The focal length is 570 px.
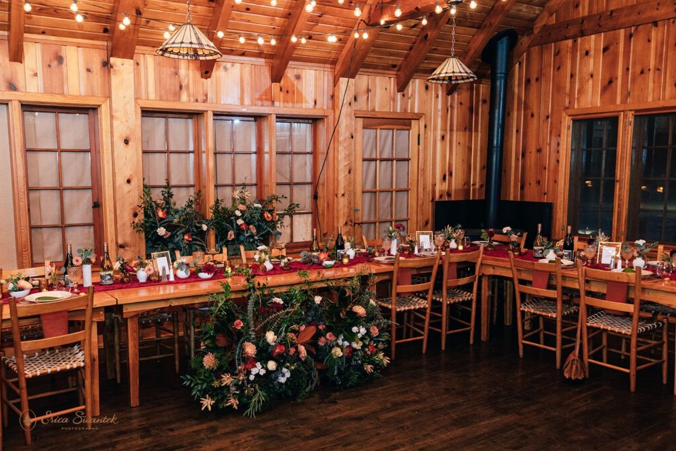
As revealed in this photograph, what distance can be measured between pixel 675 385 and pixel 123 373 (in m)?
4.32

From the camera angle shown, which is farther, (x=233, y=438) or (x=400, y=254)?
(x=400, y=254)

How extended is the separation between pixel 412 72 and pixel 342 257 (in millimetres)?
2966

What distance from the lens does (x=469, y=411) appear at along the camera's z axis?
13.2 ft

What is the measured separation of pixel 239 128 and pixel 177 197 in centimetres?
107

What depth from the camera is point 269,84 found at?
6.46m

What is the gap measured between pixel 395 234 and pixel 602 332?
6.86 feet

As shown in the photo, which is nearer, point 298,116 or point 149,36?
point 149,36

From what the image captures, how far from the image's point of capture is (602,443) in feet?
11.7

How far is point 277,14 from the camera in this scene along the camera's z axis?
19.4 ft

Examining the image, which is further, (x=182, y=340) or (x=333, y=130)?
(x=333, y=130)

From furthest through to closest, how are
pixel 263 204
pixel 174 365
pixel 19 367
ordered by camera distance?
pixel 263 204
pixel 174 365
pixel 19 367

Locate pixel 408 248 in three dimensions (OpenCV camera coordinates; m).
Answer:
(0.71, 0.23, 5.83)

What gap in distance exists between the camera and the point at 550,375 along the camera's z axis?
4.70 m

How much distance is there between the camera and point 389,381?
180 inches

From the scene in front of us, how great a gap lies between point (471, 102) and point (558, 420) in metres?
5.10

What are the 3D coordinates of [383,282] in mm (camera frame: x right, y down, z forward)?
(548, 690, 6914)

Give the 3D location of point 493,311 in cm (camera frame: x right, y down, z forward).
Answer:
(171, 95, 633)

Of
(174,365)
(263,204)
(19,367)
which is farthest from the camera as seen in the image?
(263,204)

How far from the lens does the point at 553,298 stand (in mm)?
5423

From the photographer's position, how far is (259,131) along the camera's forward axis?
6.69 m

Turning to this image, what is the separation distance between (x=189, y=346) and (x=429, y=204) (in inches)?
157

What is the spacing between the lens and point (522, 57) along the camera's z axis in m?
7.60
